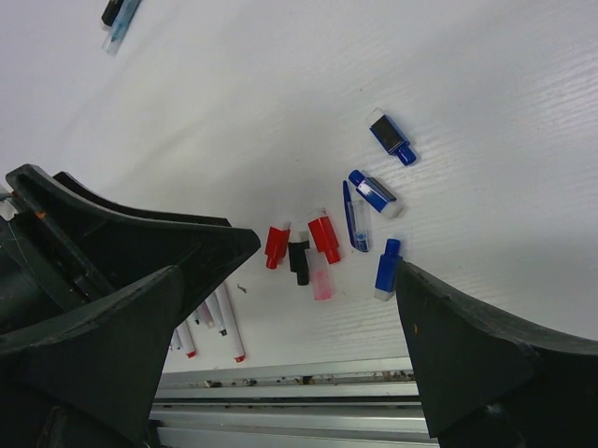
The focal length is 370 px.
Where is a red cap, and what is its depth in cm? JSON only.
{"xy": [320, 226], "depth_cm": 26.2}
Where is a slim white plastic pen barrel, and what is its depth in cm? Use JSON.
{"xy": [234, 329], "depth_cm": 33.4}
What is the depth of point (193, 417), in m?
0.390
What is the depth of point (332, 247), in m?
0.262
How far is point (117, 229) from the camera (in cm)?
18.1
